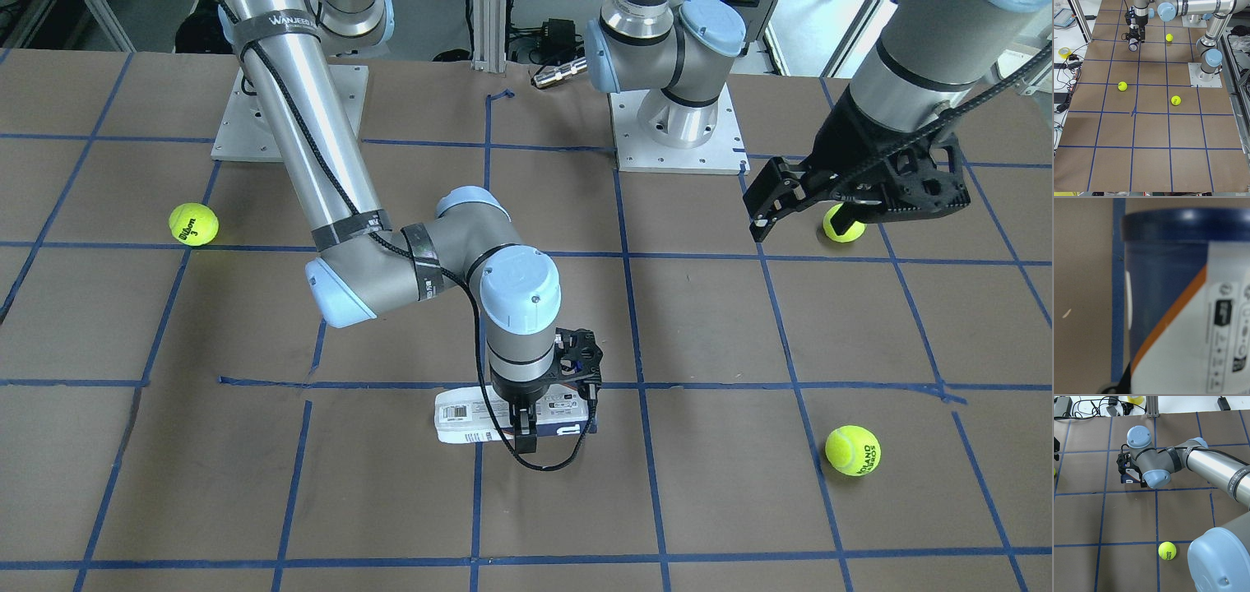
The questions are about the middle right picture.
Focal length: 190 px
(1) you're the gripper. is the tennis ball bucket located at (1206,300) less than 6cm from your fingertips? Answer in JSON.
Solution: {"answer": false}
